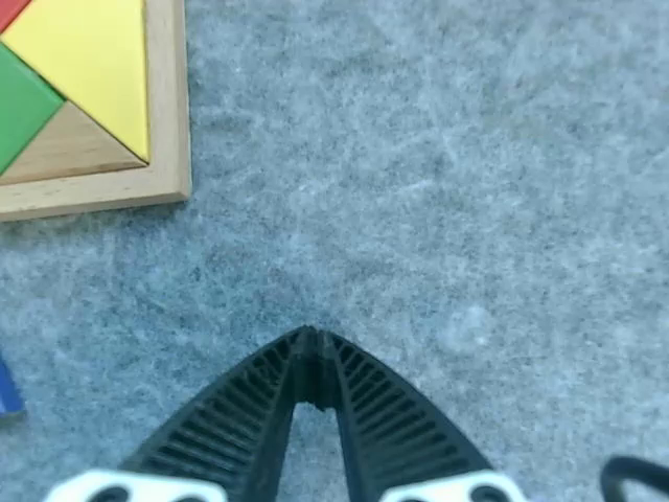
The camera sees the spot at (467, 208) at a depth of 13.9 centimeters.
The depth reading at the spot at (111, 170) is 14.3 centimeters.
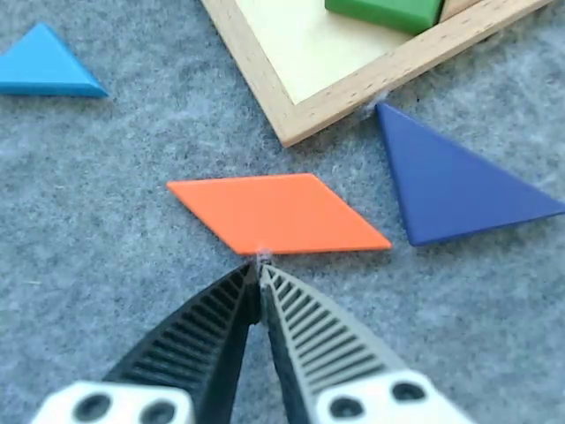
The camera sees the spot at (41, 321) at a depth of 14.1 centimeters.
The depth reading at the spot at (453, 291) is 12.7 centimeters.
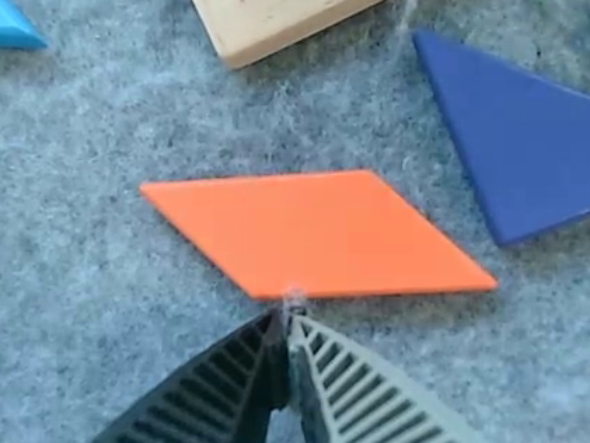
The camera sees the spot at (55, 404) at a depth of 14.0 centimeters.
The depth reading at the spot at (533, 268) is 12.8 centimeters.
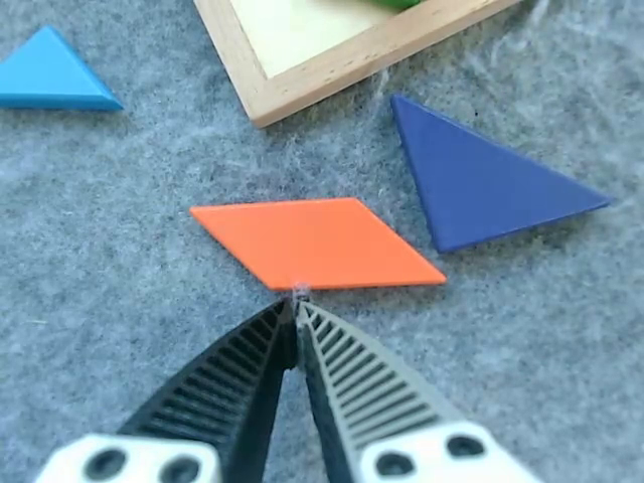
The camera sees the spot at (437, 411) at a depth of 8.2 centimeters.
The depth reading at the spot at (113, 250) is 14.1 centimeters.
